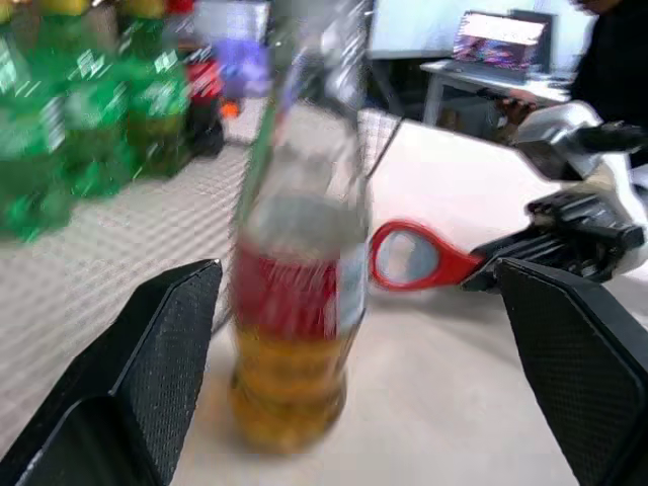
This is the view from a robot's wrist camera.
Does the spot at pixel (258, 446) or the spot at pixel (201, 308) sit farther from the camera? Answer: spot at pixel (258, 446)
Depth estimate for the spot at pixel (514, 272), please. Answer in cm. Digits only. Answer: 9.5
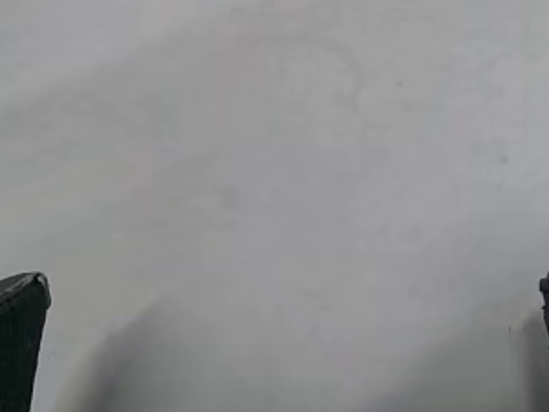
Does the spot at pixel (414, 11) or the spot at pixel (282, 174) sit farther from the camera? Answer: spot at pixel (414, 11)
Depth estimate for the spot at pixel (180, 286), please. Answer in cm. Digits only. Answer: 12.7
